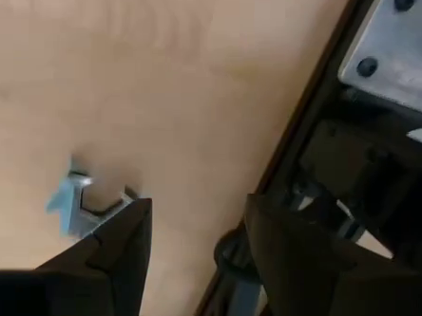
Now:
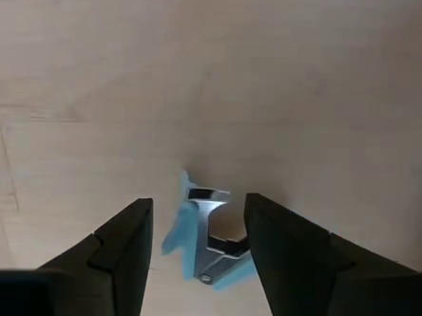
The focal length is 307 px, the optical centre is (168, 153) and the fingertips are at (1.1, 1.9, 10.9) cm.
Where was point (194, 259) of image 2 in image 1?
[69, 217]
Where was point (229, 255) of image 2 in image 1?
[94, 218]
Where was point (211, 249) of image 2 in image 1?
[82, 212]
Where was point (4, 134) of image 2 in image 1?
out of view
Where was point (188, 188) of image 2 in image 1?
[69, 170]
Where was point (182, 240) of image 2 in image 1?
[61, 203]
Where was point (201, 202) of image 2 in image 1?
[79, 179]
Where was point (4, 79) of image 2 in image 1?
out of view
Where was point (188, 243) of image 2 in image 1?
[66, 206]
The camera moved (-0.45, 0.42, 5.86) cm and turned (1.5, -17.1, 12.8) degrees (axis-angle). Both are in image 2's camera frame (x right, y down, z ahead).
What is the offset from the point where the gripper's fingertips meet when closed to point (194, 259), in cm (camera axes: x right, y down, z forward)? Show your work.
Same point in image 1: (69, 217)
Lens distortion: small
With the camera's turn undone = (69, 217) rotated by (-1.5, 17.1, -12.8) degrees = (179, 232)
Parallax in y = 232 − 259 = -27 px
Pixels from centre = 232 − 153 = 79 px
Depth = (focal length × move down − pixels from centre × move ahead) ÷ parallax = (307 × 0.42 − 79 × 5.86) ÷ (-27) = (128.94 − 462.94) ÷ (-27) = -334 ÷ (-27) = 12.4 cm
Right of the camera = (x − centre x) × depth ÷ focal length = (194 − 168) × 12.4 ÷ 307 = 1.1 cm
Down from the camera = (y − centre y) × depth ÷ focal length = (259 − 153) × 12.4 ÷ 307 = 4.3 cm
From the fingertips = (right, down, depth) − fingertips = (1.1, 4.3, 12.4) − (1.1, 1.9, 10.9) = (0.0, 2.4, 1.5) cm
Would closing now pinch that exact spot? no
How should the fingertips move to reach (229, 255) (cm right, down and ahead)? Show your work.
Same point in image 1: (94, 218)
Lens distortion: small
With the camera's turn undone = (94, 218) rotated by (-1.5, 17.1, -12.8) degrees = (203, 230)
Parallax in x = 203 − 229 = -26 px
Pixels from centre = 203 − 168 = 35 px
Depth = (focal length × move right − pixels from centre × move ahead) ÷ parallax = (307 × (-0.45) − 35 × 5.86) ÷ (-26) = (-138.15 − 205.1) ÷ (-26) = -343.25 ÷ (-26) = 13.2 cm
Right of the camera = (x − centre x) × depth ÷ focal length = (229 − 168) × 13.2 ÷ 307 = 2.6 cm
Down from the camera = (y − centre y) × depth ÷ focal length = (255 − 153) × 13.2 ÷ 307 = 4.4 cm
From the fingertips = (right, down, depth) − fingertips = (2.6, 4.4, 13.2) − (1.1, 1.9, 10.9) = (1.5, 2.5, 2.3) cm
Would closing now pinch that exact spot? no
